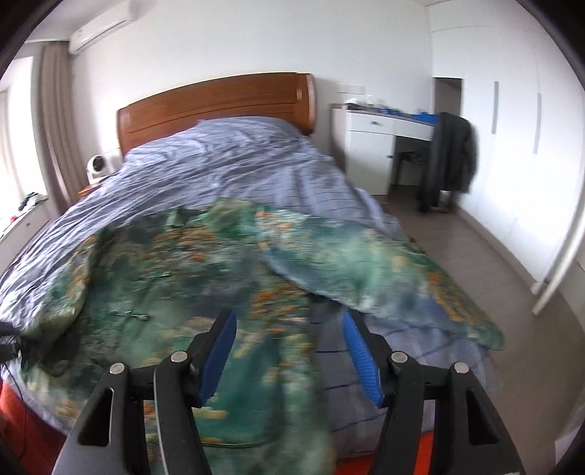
What's the camera's distance to the dark coat at (450, 157), in metres? Number only. -> 1.30
what is distance between the white desk at (373, 146) and the lilac striped duvet at (234, 164)
In metres, please. Number only. -> 1.12
Guess how far the wooden headboard at (216, 102) is from the lens. In metres, please. Number only. -> 1.45
